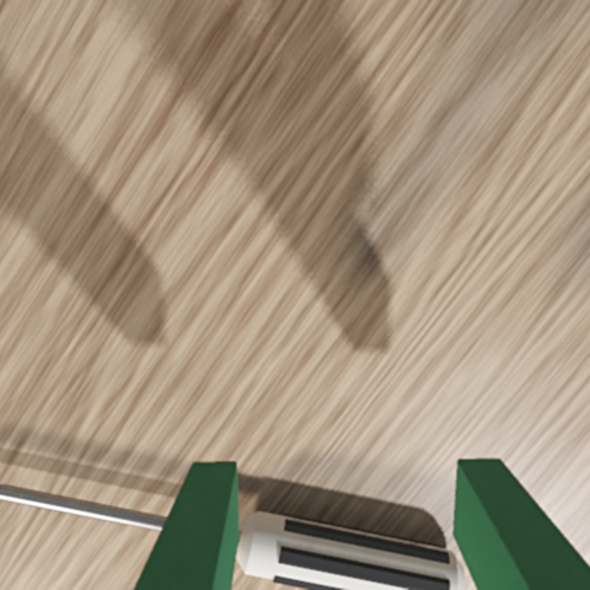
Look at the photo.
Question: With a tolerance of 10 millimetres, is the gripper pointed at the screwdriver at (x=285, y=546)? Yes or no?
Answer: No.

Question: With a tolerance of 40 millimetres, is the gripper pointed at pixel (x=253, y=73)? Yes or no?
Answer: No.

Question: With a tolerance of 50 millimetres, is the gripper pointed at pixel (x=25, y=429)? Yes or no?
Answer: No.

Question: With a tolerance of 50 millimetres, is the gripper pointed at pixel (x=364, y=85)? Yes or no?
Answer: No.

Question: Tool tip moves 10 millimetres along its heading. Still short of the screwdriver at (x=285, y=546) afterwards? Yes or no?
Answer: Yes.

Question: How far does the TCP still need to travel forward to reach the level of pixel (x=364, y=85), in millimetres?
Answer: 36 millimetres more.

